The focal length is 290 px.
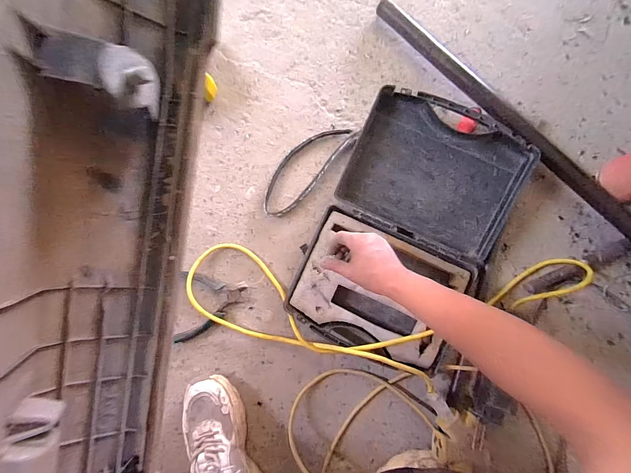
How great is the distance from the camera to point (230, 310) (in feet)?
1.83

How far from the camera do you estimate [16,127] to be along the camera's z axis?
100 mm

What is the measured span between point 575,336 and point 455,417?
0.943 feet

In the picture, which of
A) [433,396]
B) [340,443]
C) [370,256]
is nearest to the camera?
[370,256]

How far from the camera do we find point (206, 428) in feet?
1.61

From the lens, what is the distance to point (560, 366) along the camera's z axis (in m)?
0.25

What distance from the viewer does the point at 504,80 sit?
600mm

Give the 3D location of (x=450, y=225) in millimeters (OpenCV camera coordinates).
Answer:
(255, -21, 551)

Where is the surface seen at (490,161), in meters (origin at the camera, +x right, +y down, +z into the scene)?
(0.317, -0.135, 0.527)

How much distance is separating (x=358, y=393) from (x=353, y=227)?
315mm

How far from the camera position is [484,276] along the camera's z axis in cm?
54.7

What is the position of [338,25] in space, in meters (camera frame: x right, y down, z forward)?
(0.048, -0.433, 0.599)

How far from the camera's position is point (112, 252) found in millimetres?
149

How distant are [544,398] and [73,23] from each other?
1.311ft

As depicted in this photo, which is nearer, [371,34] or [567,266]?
[567,266]

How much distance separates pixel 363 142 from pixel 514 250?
360mm

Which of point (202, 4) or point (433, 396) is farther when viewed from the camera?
point (433, 396)

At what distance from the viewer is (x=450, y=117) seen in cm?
58.3

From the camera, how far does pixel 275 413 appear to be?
55.0cm

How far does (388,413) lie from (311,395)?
14.8cm

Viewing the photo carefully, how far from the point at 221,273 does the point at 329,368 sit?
27.4cm

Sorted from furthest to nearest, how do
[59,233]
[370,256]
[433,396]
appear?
1. [433,396]
2. [370,256]
3. [59,233]
